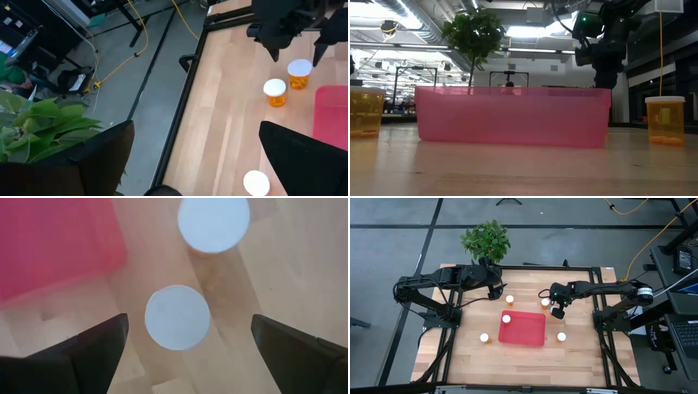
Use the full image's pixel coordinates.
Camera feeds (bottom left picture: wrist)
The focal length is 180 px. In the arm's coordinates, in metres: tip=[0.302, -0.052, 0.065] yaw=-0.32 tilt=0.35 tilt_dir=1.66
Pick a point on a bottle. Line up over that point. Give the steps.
Bottle: pixel (178, 316)
Going straight down, the gripper lands at: (191, 322)
Gap right in the picture ≈ -0.009 m
Gap up in the picture ≈ 0.003 m
Picture right, in the arm's axes = (cos(yaw), sin(yaw)) = (cos(-0.32), sin(-0.32)) = (0.949, -0.315)
Picture up, in the arm's axes = (-sin(yaw), cos(yaw)) = (0.315, 0.949)
Move = gap right * picture right + gap up * picture up = -0.009 * (0.949, -0.315) + 0.003 * (0.315, 0.949) = (-0.008, 0.006) m
Target = tip + move = (0.302, -0.052) + (-0.008, 0.006) = (0.294, -0.046) m
Distance to move = sqrt((-0.008)^2 + 0.006^2) = 0.010 m
Lined up to begin with (within 0.02 m)? 0.010 < 0.02, so yes
